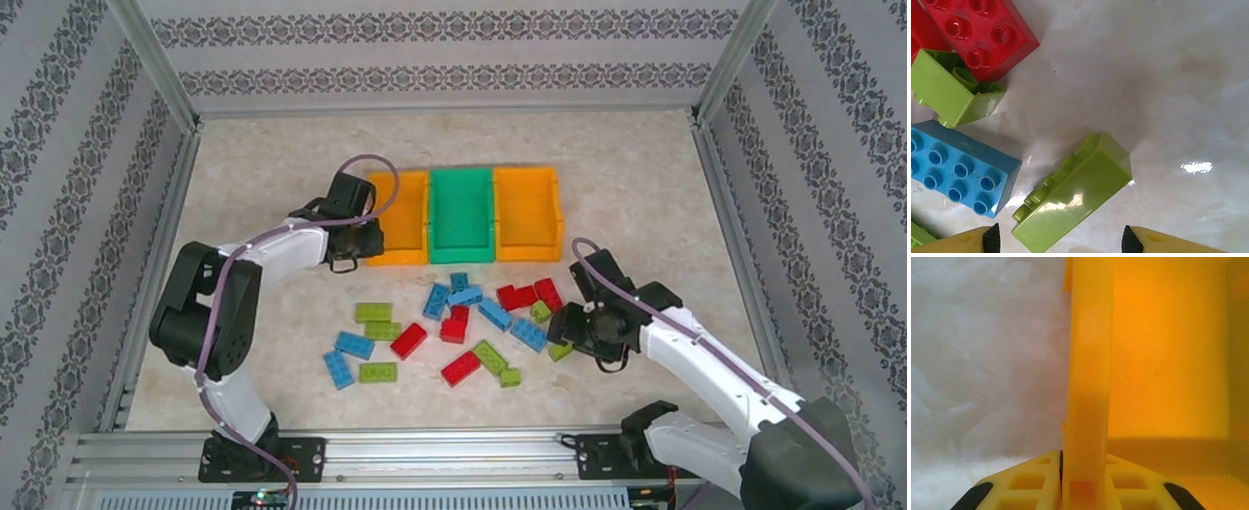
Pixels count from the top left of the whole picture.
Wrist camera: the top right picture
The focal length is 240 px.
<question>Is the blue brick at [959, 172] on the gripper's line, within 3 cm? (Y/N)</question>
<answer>N.</answer>
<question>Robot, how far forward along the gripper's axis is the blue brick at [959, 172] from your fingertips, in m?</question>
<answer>Around 0.041 m to go.</answer>
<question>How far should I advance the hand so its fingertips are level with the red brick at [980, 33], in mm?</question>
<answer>48 mm forward.</answer>
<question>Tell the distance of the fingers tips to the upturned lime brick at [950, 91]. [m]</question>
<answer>I estimate 0.078 m.</answer>
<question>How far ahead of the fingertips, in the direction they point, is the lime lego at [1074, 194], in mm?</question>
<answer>The lime lego at [1074, 194]: 17 mm.</answer>
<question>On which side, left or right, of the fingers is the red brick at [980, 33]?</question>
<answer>Hmm, left.</answer>
